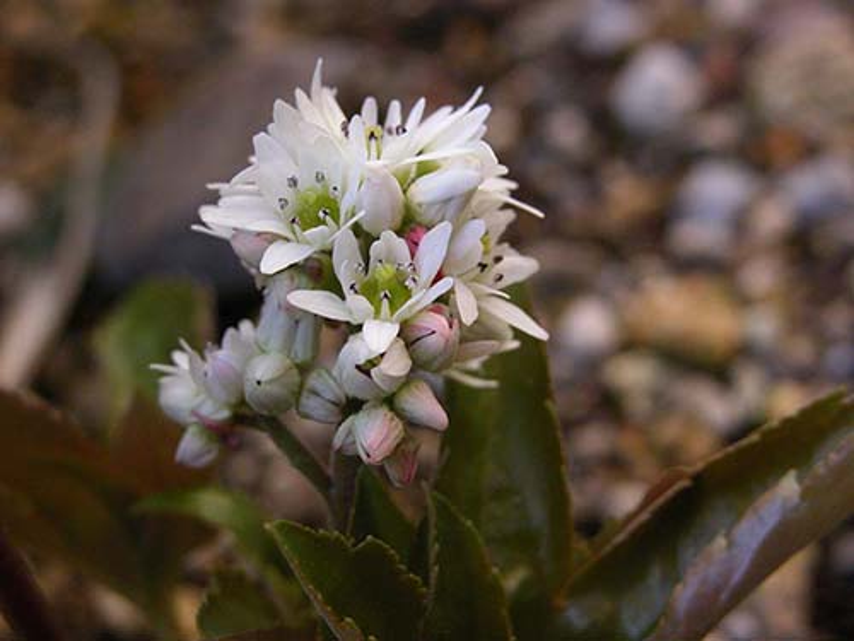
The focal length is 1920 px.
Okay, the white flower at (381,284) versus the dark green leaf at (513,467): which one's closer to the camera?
the white flower
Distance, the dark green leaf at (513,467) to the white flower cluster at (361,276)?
~37 mm
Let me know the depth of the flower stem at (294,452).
~171 mm
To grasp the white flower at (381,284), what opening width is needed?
~12 mm
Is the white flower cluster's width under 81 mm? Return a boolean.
true
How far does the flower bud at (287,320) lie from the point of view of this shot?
~163 mm
